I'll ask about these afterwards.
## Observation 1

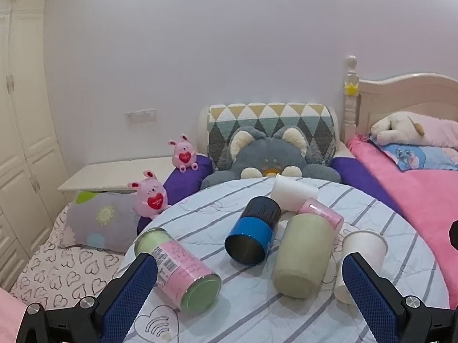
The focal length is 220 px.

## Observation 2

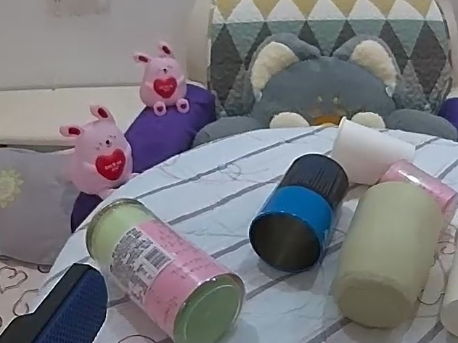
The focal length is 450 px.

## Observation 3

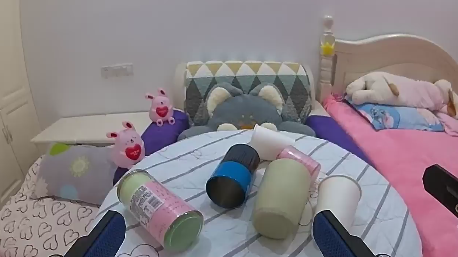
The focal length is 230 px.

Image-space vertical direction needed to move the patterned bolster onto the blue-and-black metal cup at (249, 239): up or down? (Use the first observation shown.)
down
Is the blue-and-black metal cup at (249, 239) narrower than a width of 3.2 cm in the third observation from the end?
no
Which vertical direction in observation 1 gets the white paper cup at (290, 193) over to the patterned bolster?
up
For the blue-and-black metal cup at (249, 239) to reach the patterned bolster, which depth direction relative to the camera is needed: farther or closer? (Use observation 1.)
farther
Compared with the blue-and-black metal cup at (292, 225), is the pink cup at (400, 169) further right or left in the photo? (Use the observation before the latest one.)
right
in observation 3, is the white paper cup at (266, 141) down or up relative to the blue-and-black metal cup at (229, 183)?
up
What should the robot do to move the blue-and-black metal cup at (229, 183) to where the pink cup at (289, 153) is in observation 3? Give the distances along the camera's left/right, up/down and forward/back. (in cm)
10.3 right, 4.3 up and 4.0 forward
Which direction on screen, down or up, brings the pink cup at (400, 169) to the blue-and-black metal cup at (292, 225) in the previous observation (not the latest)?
down
